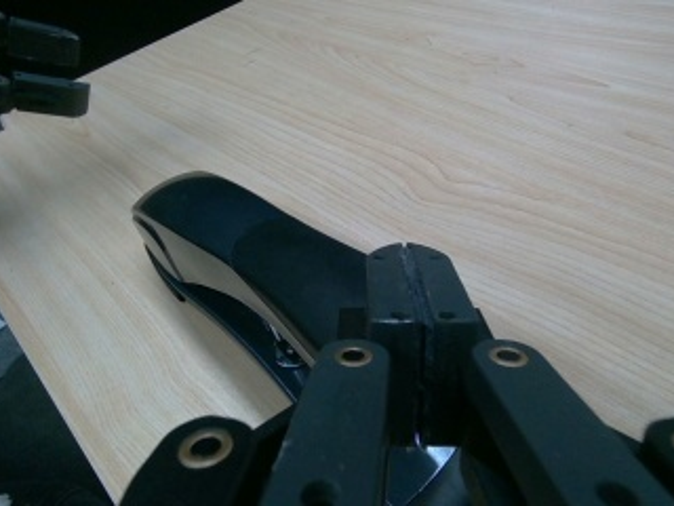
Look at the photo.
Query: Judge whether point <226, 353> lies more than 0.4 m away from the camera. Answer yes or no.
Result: no
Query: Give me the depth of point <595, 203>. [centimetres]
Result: 26.2 cm
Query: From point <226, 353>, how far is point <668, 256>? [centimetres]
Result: 23.7 cm
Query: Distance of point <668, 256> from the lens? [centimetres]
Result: 22.8 cm
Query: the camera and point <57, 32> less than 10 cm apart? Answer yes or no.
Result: no
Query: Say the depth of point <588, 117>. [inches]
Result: 12.6 in
